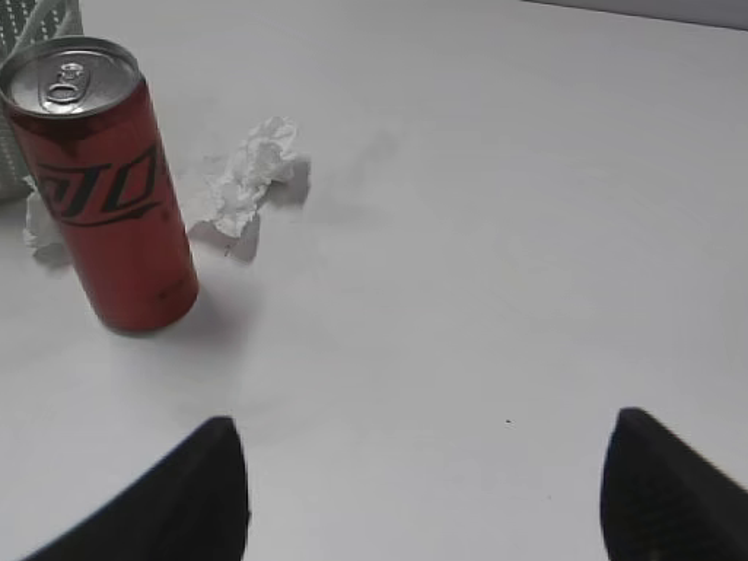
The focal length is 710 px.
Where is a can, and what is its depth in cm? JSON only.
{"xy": [73, 91], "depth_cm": 27.9}
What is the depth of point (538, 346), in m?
0.39
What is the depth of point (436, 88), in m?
0.53
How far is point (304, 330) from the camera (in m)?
0.39
